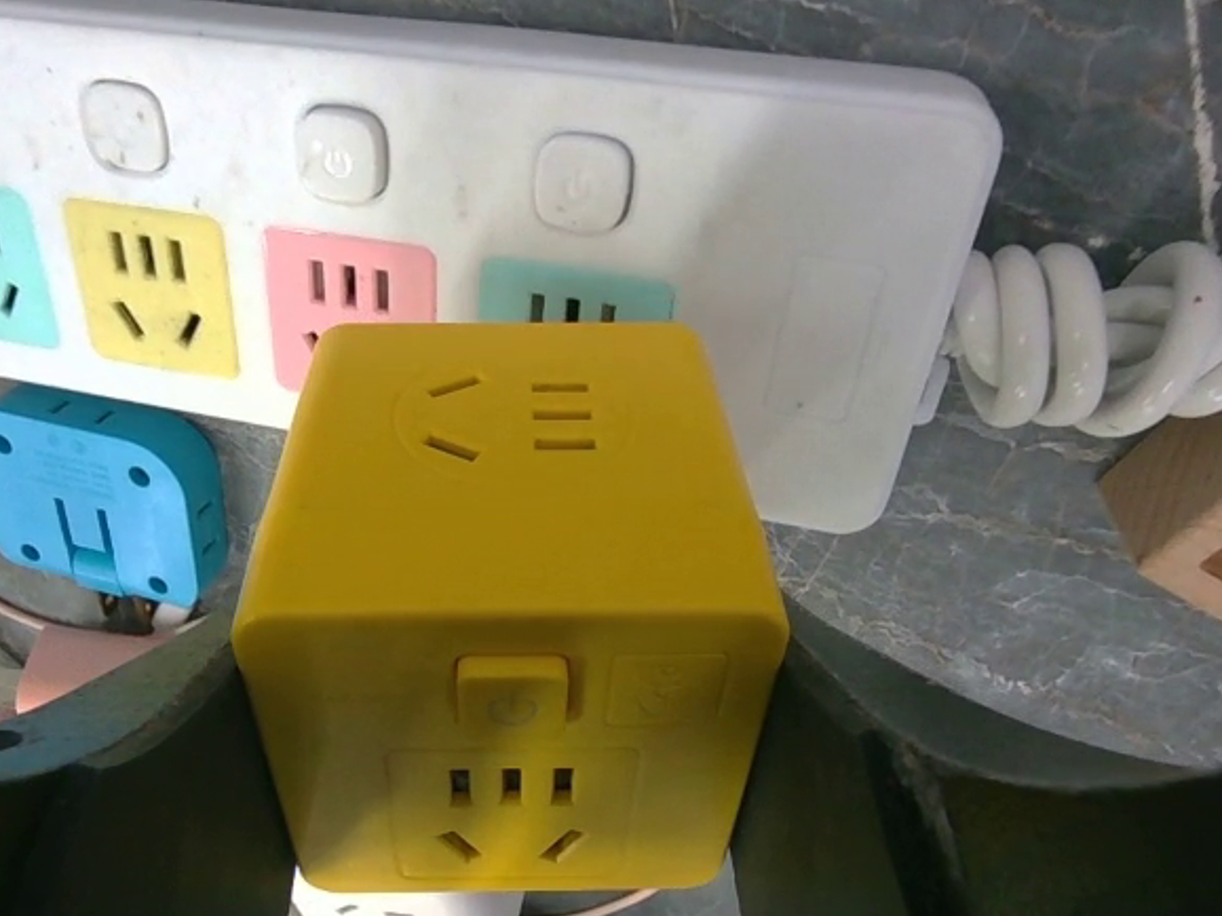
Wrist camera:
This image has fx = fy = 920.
(1) Which wording, farther from or closer to, turns 'the yellow cube adapter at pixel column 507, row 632 is ___ the lens than the white power strip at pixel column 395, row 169' into a correct statement?
Solution: closer to
(2) If both were the same real size, which would look smaller in the photo: the white power strip or the yellow cube adapter?
Solution: the white power strip
(3) Could the gripper sweep through the whole left half of the photo and hit the white power strip?
Solution: yes
(4) Suppose you stand behind the camera facing the same way. Which shoulder, right or left, is the white power strip farther from?
Solution: right
(5) Which has less clearance from the photo's bottom edge, the yellow cube adapter or the white power strip?
Solution: the yellow cube adapter
(6) With pixel rows counted downward from the top edge, which has the larger row number, the yellow cube adapter or the white power strip?
Solution: the yellow cube adapter
